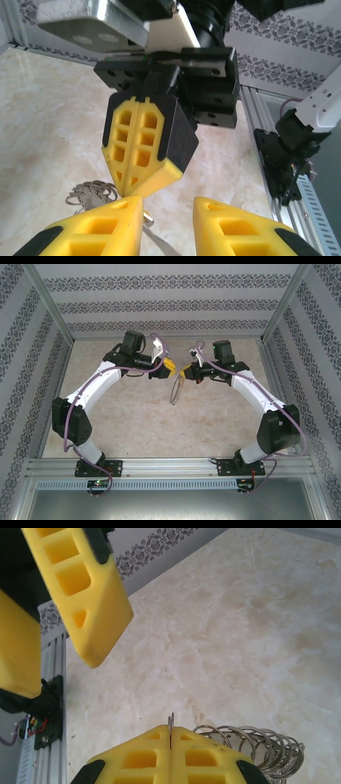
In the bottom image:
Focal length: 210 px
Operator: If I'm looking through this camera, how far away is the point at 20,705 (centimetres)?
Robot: About 43.3cm
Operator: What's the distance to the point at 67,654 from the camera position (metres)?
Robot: About 0.647m
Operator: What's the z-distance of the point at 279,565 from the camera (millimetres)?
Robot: About 475mm
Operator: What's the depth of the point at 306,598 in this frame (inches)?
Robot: About 15.4in
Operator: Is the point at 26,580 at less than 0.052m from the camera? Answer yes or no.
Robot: No
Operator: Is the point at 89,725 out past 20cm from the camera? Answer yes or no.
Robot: Yes
